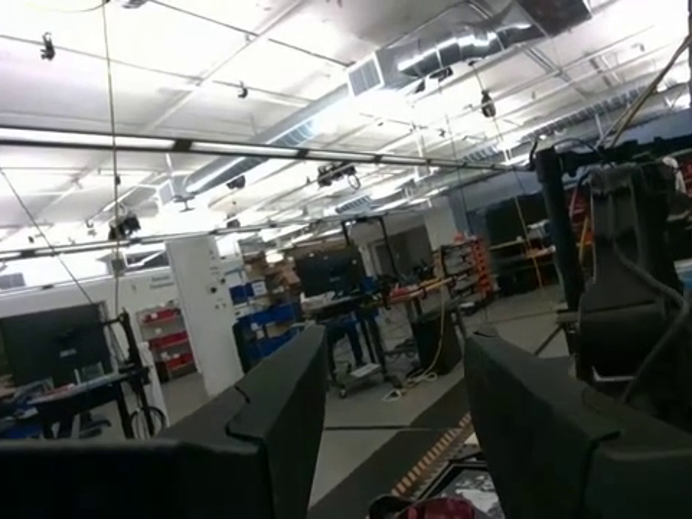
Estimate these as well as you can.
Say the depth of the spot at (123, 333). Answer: about 325.8 centimetres
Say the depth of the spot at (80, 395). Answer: about 308.6 centimetres
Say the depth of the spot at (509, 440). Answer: about 8.0 centimetres
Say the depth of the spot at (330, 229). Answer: about 610.3 centimetres
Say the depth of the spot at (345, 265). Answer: about 490.8 centimetres
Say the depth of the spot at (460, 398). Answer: about 364.1 centimetres
